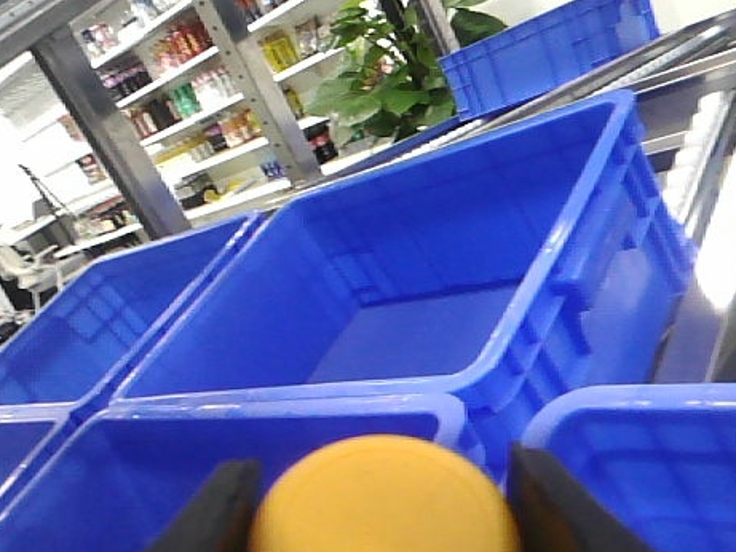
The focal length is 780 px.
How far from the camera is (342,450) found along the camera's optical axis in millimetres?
106

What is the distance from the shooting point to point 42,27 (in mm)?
1110

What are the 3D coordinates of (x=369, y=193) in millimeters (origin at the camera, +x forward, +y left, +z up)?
(814, -2, 85)

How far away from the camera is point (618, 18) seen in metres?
1.745

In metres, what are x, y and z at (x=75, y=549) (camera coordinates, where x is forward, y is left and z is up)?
(0.664, 0.247, -0.232)

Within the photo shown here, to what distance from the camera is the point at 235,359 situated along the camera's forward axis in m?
0.806

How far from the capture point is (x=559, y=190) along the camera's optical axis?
2.288 ft

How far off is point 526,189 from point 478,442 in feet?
1.128

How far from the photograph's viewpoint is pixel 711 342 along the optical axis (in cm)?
57.6

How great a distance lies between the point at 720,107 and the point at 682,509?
64.0cm

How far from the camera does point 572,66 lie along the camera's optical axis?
1786 millimetres

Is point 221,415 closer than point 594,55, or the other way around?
point 221,415

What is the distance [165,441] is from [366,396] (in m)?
0.246

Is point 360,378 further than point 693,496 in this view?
Yes

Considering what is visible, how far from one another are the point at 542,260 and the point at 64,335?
2.836ft

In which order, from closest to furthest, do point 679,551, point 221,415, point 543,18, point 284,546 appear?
point 284,546 < point 679,551 < point 221,415 < point 543,18

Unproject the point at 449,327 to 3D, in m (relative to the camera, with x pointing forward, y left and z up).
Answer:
(0.802, -0.083, -0.053)

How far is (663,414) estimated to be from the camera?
1.129 ft

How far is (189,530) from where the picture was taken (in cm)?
9.0

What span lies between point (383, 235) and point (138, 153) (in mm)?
645

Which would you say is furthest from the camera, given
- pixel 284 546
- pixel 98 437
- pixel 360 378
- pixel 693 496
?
pixel 360 378

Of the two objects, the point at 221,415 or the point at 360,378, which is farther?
the point at 360,378

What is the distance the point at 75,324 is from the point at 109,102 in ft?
1.253
